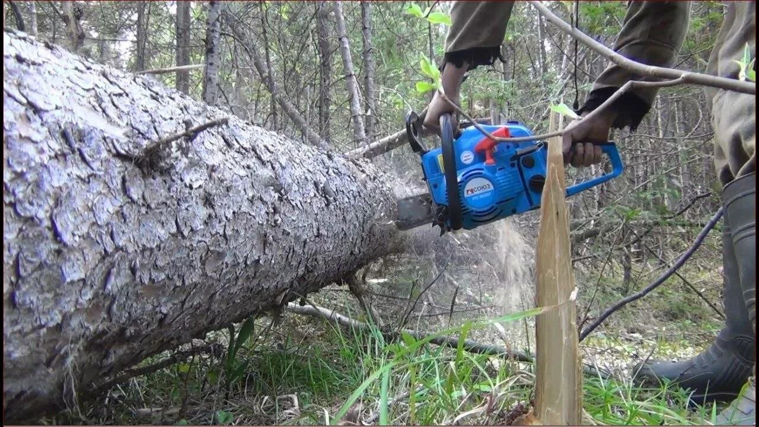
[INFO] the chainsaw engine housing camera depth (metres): 1.4
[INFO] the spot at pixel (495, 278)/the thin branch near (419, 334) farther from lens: spot at pixel (495, 278)
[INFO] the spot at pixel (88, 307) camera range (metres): 0.7
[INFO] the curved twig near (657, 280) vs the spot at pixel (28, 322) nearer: spot at pixel (28, 322)
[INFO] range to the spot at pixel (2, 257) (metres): 0.7
